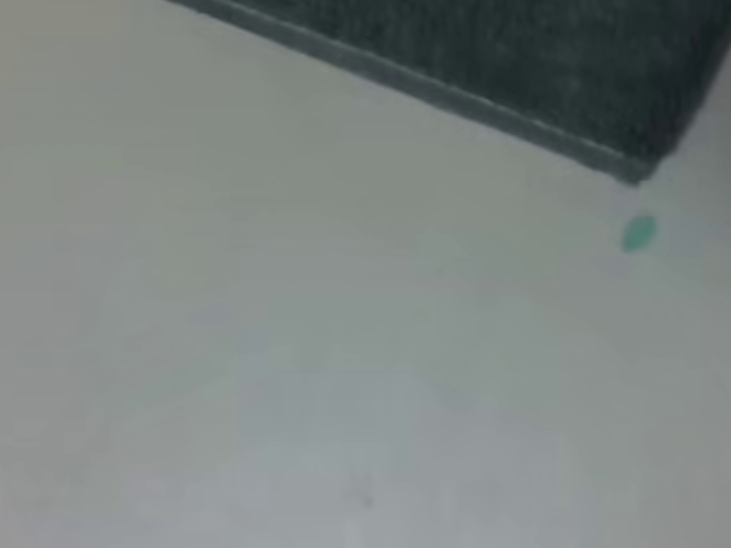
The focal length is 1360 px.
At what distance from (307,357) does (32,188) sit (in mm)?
81

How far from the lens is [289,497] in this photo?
1.037ft

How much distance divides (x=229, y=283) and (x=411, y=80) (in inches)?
2.52

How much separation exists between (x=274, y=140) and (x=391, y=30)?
1.52 inches

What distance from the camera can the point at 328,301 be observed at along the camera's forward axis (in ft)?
1.02

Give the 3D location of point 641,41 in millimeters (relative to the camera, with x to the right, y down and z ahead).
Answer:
(58, -48, 284)

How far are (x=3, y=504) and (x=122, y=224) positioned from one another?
0.07 m

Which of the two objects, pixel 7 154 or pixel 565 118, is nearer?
pixel 565 118

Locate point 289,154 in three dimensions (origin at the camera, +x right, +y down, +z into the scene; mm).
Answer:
(-17, -27, 315)

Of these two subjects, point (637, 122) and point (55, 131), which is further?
point (55, 131)

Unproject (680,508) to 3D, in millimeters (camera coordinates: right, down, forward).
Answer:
(67, 50, 288)

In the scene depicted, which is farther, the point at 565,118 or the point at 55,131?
the point at 55,131

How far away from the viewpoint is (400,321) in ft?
1.01

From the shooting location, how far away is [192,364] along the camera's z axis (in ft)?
1.06

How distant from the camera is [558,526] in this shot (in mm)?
296

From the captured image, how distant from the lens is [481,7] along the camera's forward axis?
294mm

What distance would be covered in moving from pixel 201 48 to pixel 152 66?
1.3cm

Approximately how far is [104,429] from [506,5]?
0.451ft

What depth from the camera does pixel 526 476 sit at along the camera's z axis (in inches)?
11.75

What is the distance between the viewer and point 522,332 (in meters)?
0.30

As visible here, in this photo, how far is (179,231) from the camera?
1.061 ft
